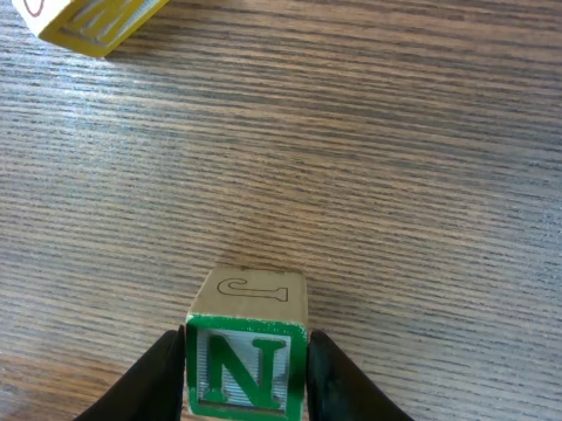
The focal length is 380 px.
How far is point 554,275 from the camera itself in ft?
0.384

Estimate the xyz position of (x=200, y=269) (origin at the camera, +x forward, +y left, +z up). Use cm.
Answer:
(12.1, 2.6, -1.9)

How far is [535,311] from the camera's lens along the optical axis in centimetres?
12.0

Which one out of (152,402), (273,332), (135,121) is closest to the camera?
(152,402)

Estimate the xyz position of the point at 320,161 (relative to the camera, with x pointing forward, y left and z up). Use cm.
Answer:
(11.1, -1.1, 1.4)

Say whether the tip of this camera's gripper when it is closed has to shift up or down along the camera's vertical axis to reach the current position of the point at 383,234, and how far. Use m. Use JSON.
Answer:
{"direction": "up", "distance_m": 0.027}

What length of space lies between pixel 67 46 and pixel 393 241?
0.102 m

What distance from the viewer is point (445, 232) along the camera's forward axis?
0.115 meters

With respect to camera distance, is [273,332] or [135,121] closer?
[273,332]

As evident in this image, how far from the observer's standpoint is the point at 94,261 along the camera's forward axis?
12.2 centimetres

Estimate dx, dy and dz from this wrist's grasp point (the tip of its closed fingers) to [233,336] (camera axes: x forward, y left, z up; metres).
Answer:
(-0.008, 0.002, 0.006)

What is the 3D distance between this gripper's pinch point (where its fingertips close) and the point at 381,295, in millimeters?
48

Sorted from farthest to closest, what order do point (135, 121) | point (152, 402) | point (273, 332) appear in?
point (135, 121) > point (273, 332) > point (152, 402)

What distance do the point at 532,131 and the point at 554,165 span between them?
0.011m

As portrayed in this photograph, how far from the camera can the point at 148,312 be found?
0.410 ft

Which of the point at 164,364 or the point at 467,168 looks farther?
the point at 467,168

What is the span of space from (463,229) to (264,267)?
59 millimetres

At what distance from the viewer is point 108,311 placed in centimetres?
12.6

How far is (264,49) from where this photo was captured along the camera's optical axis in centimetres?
10.5

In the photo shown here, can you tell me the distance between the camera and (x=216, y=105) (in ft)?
0.357

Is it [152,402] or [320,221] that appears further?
[320,221]

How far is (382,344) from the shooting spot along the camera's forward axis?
124 mm

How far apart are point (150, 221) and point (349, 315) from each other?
7.0cm

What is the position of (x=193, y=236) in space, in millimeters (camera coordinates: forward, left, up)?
(118, 28, -8)

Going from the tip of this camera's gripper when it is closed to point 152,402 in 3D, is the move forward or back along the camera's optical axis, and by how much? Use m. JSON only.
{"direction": "back", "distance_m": 0.029}

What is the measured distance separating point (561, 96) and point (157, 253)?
12.2 cm
